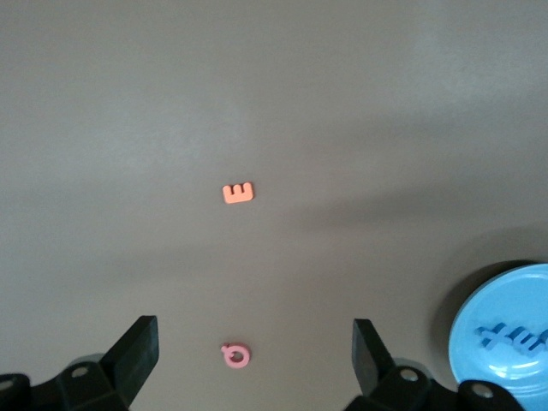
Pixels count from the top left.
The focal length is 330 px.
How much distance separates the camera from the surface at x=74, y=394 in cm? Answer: 9.3 cm
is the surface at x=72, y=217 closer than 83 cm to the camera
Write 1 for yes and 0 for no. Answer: 1
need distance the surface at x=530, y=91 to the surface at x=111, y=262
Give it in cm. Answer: 51.0 cm
